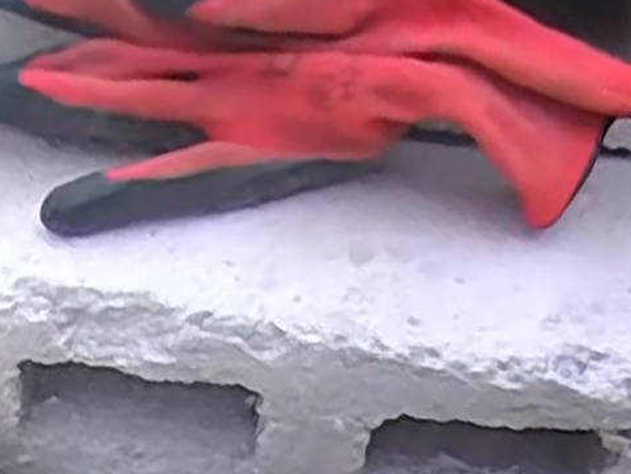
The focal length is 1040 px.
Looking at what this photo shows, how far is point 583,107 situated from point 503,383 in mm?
92

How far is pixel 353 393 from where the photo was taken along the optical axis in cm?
30.9

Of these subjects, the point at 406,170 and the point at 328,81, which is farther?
the point at 406,170

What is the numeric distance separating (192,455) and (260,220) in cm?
8.2

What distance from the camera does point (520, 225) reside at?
0.35m

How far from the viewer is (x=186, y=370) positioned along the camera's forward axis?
0.31 m

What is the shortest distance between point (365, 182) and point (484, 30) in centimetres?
6.7

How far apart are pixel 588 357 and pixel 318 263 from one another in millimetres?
87

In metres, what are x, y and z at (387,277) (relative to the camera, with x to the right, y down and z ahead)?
(0.022, 0.013, 0.324)

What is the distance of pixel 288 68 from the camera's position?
33.1 centimetres

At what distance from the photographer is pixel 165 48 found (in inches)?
13.28

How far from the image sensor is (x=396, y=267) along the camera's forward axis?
328 millimetres

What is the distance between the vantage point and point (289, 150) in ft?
1.13

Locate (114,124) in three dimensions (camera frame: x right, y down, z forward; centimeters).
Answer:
(-6.5, -3.6, 33.8)

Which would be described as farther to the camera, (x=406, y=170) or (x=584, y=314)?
(x=406, y=170)

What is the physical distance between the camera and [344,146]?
0.34 metres

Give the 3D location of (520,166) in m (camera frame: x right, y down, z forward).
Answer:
(0.066, -0.023, 0.332)

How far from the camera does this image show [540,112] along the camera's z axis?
32.5 cm

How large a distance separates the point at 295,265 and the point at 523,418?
0.273ft

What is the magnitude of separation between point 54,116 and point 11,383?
8.6 centimetres
